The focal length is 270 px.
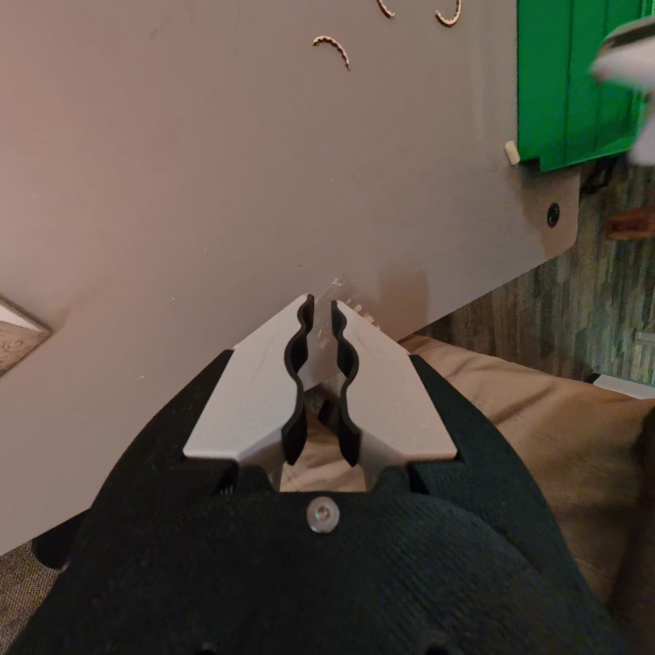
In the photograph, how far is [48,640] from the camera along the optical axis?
0.040 metres

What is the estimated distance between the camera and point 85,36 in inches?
5.81

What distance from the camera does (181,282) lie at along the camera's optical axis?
0.625 ft

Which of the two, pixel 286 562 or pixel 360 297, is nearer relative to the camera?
pixel 286 562

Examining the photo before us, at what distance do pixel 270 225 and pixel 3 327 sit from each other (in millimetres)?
161

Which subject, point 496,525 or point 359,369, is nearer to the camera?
point 496,525

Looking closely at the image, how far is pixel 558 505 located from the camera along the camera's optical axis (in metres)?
0.240

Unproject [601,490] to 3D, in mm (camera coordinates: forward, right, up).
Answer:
(230, 230, -136)

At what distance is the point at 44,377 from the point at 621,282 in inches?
139.31

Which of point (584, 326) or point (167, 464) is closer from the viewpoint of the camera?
point (167, 464)

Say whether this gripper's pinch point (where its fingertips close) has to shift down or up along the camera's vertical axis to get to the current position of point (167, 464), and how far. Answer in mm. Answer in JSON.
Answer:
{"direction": "down", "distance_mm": 45}

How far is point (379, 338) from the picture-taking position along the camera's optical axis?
0.103 metres

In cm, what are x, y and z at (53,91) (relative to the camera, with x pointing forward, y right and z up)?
(14.6, -14.5, 12.5)

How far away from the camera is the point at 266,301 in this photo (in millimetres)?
221

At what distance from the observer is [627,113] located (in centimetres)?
24.8

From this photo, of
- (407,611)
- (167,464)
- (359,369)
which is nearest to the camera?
(407,611)

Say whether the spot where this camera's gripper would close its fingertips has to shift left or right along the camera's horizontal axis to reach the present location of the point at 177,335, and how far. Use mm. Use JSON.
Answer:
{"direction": "left", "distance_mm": 106}

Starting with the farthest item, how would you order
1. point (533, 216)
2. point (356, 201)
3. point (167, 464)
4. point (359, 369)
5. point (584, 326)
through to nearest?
1. point (584, 326)
2. point (533, 216)
3. point (356, 201)
4. point (359, 369)
5. point (167, 464)

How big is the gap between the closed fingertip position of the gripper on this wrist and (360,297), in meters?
0.118

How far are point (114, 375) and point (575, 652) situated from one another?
22.7 centimetres

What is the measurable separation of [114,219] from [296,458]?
18.2 cm

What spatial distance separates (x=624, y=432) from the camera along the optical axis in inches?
10.09

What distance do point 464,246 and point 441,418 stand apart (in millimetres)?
304

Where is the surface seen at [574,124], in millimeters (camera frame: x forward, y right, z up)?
(281, 253, 208)

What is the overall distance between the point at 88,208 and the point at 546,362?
256.0cm

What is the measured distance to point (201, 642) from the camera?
0.037m

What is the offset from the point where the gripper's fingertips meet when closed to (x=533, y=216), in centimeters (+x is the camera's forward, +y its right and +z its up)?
(22.5, 28.3, 13.9)
